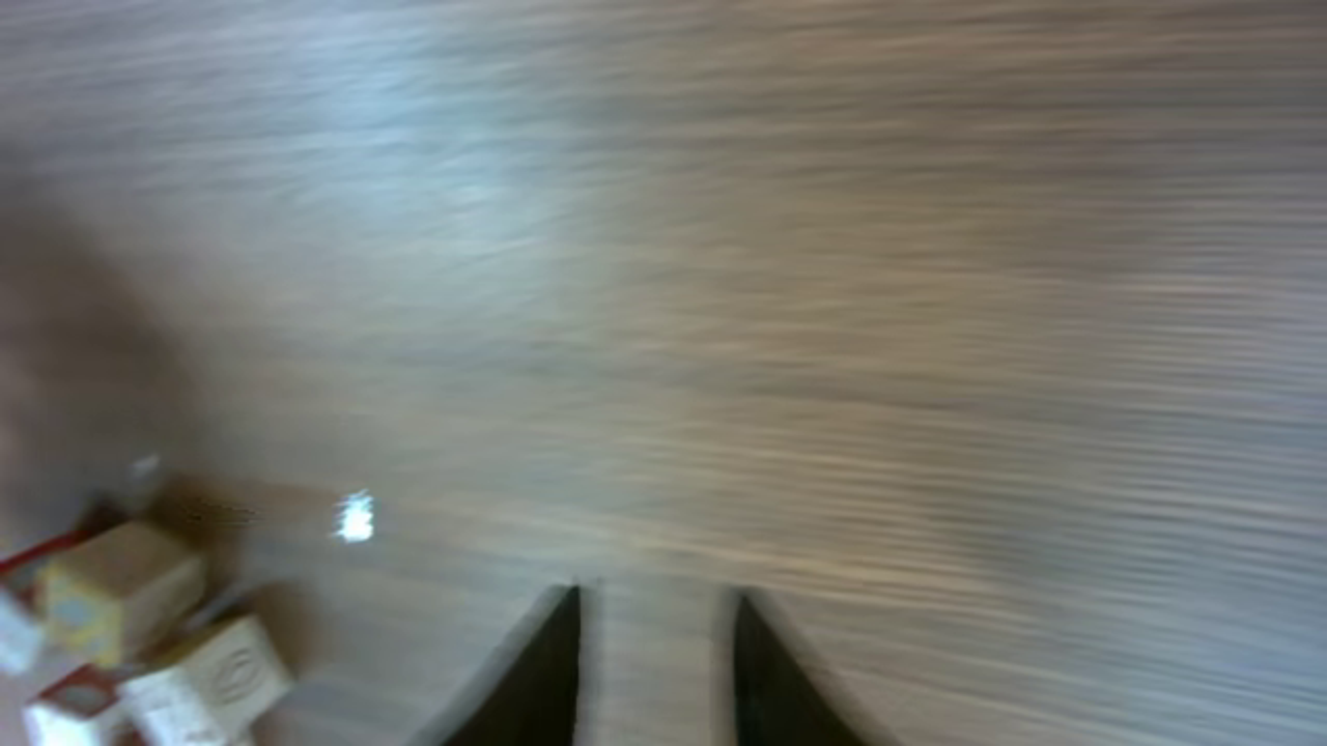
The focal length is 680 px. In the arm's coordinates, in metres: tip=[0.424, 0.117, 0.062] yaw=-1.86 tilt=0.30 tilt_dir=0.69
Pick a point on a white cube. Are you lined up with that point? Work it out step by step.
White cube: at (218, 682)
Going straight down, the gripper lands at: (734, 440)
Error right in the picture ≈ -0.156 m
Error up in the picture ≈ -0.092 m
Picture right, in the arm's axes = (cos(yaw), sin(yaw)) = (cos(-1.86), sin(-1.86)) = (-0.285, -0.958)
Picture up, in the arm's axes = (-sin(yaw), cos(yaw)) = (0.958, -0.285)
Move = error right · picture right + error up · picture up = -0.156 · (-0.285, -0.958) + (-0.092) · (0.958, -0.285) = (-0.044, 0.176) m
Goal = tip + move = (0.424, 0.117) + (-0.044, 0.176) = (0.380, 0.293) m
Distance to move = √((-0.044)² + 0.176²) = 0.181 m
Lined up (within 0.02 m)? 0.181 ≥ 0.02, so no
